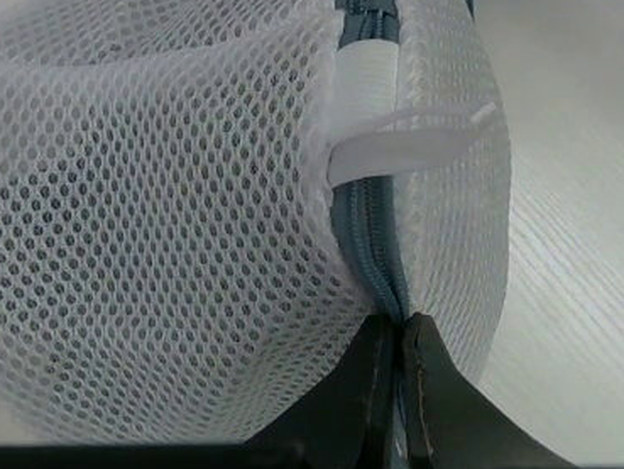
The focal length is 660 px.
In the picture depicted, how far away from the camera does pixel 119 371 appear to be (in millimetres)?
175

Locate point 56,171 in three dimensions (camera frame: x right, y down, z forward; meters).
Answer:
(-0.063, -0.015, 0.173)

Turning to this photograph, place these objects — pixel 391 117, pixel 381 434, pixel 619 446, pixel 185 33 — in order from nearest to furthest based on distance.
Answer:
pixel 381 434
pixel 391 117
pixel 185 33
pixel 619 446

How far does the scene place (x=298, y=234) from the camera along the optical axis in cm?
14.0

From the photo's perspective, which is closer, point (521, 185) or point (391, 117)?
point (391, 117)

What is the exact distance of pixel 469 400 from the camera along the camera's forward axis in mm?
92

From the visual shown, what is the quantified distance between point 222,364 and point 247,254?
3.0 cm

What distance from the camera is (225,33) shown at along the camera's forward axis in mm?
161

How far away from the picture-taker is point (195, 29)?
0.552 feet

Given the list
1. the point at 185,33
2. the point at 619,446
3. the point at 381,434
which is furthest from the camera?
the point at 619,446

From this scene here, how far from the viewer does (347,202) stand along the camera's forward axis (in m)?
0.14

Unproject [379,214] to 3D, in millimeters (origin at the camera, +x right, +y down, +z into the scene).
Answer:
(14, -4, 138)

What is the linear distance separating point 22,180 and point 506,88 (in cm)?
22.2

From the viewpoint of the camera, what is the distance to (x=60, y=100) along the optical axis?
0.570 feet

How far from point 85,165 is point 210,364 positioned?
2.28 inches

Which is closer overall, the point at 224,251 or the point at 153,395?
the point at 224,251

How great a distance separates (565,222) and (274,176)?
8.13 inches

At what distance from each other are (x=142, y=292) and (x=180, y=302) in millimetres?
11

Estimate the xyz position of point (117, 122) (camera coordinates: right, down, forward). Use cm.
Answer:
(-4.7, -2.7, 16.7)

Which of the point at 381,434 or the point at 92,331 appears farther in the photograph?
the point at 92,331

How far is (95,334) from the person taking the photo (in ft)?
0.57

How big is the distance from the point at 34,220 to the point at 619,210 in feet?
0.83

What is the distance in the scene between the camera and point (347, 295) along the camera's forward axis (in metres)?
0.14
